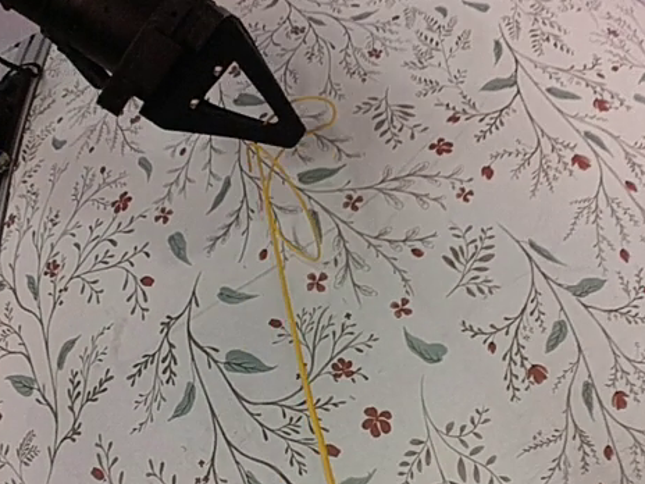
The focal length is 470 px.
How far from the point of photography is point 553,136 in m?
0.329

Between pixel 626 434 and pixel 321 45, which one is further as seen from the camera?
pixel 321 45

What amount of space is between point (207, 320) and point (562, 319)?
21.9 cm

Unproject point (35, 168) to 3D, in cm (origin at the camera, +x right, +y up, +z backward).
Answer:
(-27.9, 7.4, -40.2)

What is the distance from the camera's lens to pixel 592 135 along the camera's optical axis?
12.82 inches

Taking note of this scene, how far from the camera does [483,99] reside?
358 millimetres

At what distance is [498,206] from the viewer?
11.95 inches

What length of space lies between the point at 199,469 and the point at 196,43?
223mm

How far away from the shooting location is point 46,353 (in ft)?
0.970

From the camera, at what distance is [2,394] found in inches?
11.16

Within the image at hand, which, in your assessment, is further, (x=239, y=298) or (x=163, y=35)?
(x=239, y=298)

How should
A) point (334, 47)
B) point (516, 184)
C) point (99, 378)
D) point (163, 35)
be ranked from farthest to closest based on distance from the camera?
point (334, 47) > point (516, 184) > point (99, 378) > point (163, 35)

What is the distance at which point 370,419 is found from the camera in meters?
0.245

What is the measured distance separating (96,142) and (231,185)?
0.162 metres

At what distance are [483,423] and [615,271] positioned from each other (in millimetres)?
134

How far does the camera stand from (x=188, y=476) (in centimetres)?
24.1

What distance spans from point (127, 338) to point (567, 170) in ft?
1.081

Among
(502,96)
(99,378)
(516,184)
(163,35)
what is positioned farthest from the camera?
(502,96)

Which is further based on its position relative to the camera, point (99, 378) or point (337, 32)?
point (337, 32)

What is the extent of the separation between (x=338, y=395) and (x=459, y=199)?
153 mm

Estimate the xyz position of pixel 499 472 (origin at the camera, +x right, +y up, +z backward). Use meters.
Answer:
(0.093, -0.121, -0.218)

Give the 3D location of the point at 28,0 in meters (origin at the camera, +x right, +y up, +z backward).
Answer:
(-0.150, 0.123, -0.189)

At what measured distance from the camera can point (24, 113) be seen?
0.459 m
